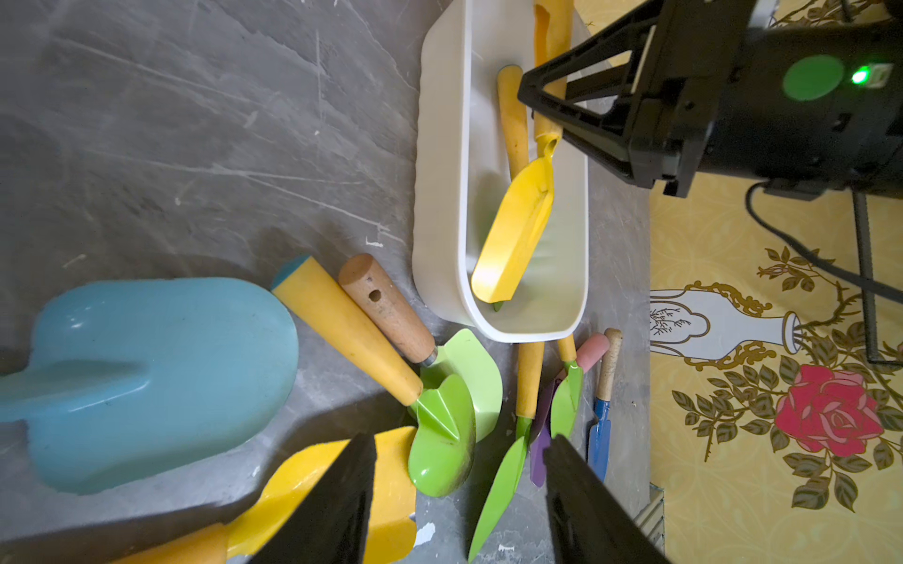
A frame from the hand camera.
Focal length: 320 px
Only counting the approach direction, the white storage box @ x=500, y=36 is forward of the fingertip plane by 25.9 centimetres.
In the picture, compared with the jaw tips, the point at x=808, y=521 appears lower.
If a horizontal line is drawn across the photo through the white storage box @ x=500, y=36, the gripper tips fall below it.
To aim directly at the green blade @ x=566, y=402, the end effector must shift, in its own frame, down.
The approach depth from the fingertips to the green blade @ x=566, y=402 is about 17.9 centimetres.
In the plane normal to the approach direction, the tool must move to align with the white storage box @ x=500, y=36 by 4.0 centimetres right and 13.6 centimetres up.
